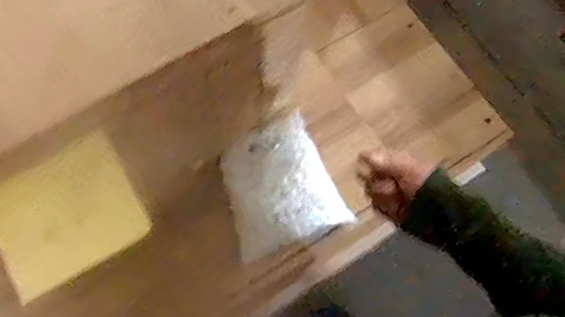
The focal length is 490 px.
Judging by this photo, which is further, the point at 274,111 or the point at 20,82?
the point at 274,111

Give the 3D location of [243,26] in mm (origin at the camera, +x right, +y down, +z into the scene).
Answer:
(-38, -127, 473)

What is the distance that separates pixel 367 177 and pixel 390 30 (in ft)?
2.531

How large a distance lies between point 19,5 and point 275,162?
1.113 ft

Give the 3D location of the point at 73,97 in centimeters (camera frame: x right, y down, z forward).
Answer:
(-19.6, -5.7, 46.1)

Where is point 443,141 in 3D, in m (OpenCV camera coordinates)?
(0.322, -0.034, 0.987)

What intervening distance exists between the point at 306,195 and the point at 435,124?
448 millimetres

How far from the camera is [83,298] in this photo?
64.4cm

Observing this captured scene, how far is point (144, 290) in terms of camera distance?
669 millimetres

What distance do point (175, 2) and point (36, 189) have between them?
0.223m

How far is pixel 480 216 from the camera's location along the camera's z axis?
48.0 cm

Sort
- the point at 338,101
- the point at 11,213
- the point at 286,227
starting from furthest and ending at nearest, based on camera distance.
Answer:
the point at 338,101
the point at 286,227
the point at 11,213

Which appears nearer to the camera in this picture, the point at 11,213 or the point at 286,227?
the point at 11,213

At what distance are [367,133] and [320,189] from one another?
0.470 feet

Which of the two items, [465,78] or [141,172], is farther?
[465,78]

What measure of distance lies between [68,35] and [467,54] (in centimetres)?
93.0

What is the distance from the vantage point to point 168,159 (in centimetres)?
67.4

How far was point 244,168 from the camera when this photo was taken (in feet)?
2.191

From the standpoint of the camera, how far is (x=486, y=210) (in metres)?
0.477

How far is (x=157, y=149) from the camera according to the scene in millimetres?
668

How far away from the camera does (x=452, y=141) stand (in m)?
0.997

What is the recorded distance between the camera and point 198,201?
68.5 centimetres

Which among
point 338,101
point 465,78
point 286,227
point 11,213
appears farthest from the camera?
point 465,78
